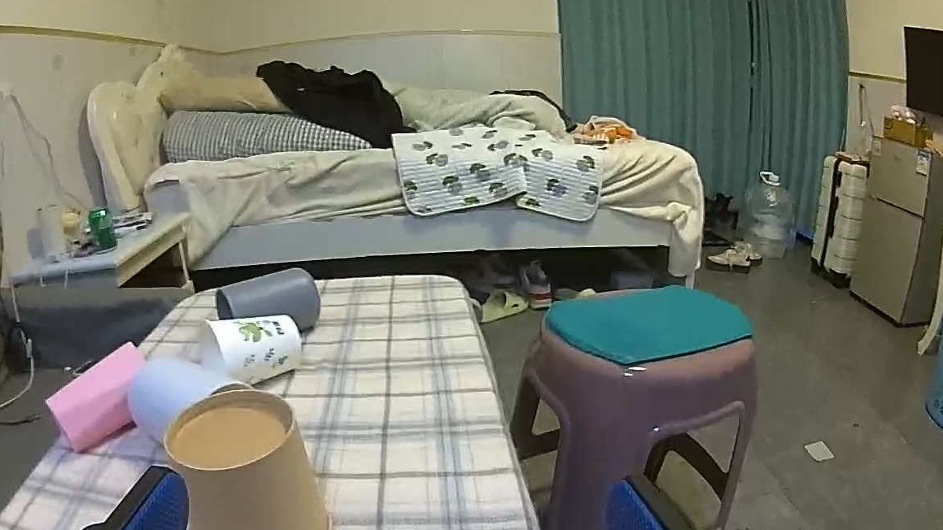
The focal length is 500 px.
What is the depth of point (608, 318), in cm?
63.3
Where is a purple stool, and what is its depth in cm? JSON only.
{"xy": [623, 419], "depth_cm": 53.9}
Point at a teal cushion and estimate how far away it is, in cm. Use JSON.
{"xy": [654, 323], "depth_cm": 61.0}
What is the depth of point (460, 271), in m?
2.006
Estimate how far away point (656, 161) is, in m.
1.492
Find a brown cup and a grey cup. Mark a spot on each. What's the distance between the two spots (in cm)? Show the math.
Brown cup: at (261, 525), depth ≈ 23.6 cm
Grey cup: at (288, 290), depth ≈ 52.3 cm
Difference across the image ≈ 14.9 cm
Depth difference = 52.3 − 23.6 = 28.7 cm
Total distance = √(difference across the image² + depth difference²) = √(14.9² + 28.7²) = 32.3 cm
